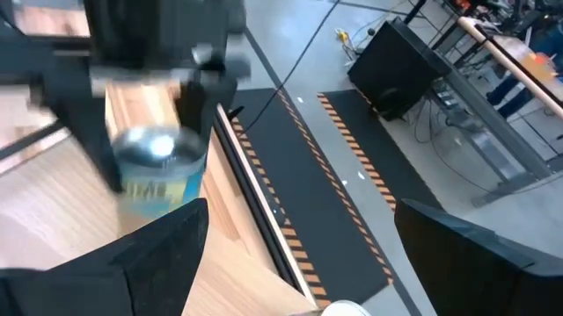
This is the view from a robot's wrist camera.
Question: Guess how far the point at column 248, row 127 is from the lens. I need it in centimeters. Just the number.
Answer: 181.2

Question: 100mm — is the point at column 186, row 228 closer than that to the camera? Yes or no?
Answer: Yes

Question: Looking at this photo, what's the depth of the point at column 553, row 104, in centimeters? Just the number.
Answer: 171.4

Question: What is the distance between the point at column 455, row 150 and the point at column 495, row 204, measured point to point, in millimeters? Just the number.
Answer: 559

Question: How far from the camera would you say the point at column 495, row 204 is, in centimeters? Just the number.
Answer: 244.7

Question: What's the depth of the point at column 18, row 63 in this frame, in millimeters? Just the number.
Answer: 141

